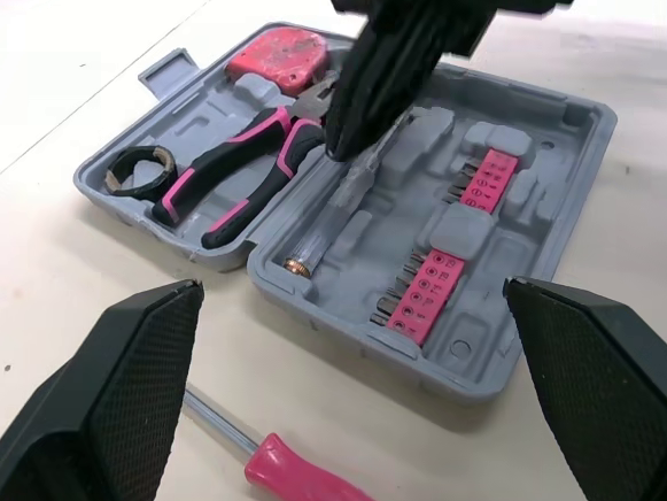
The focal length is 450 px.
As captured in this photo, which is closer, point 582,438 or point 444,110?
point 582,438

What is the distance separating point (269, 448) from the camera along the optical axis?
164mm

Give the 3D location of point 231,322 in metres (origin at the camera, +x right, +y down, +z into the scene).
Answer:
(-0.048, 0.033, 0.210)

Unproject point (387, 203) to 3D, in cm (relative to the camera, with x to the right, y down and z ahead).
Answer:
(2.7, -2.4, 23.5)

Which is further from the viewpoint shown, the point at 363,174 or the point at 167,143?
the point at 167,143

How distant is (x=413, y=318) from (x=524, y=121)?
0.162m

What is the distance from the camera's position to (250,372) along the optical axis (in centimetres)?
19.4

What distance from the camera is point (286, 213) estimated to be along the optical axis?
0.223 meters

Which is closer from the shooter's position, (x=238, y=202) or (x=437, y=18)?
(x=437, y=18)

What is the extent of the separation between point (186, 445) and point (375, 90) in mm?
162

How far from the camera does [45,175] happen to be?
302mm

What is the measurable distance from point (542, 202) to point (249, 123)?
6.93 inches

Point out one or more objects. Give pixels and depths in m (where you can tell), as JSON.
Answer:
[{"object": "pink tape measure", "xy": [280, 58], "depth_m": 0.317}, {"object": "small black ring", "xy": [138, 167]}]

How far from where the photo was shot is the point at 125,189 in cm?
26.5

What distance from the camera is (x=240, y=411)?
0.185m

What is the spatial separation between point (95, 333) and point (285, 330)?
5.48 inches

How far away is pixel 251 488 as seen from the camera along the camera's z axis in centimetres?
16.8

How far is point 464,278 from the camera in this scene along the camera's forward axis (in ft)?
0.664
